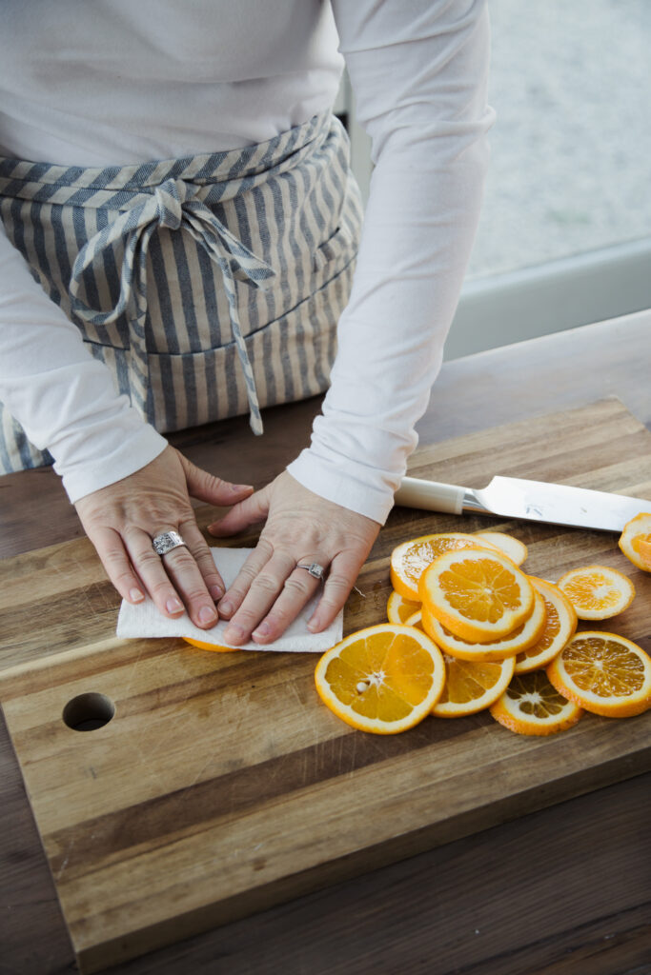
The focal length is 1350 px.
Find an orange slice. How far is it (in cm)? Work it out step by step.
Pixel: (381, 678)
Edge pixels: (316, 688), (444, 667)
Span in the image = √((444 - 316)² + (688 - 667)²) = 130 px
Actual span ≈ 7.7 cm
Depth = focal length × actual span / span in the image = 1350 × 7.7 / 130 = 80.0 cm
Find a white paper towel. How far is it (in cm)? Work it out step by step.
Pixel: (185, 626)
Edge pixels: (120, 610), (342, 626)
Span in the image = √((342 - 120)² + (626 - 610)²) = 223 px
Actual span ≈ 13.9 cm
Depth = focal length × actual span / span in the image = 1350 × 13.9 / 223 = 84.1 cm
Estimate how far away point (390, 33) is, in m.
0.839
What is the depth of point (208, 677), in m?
0.822
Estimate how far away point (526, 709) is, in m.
0.796
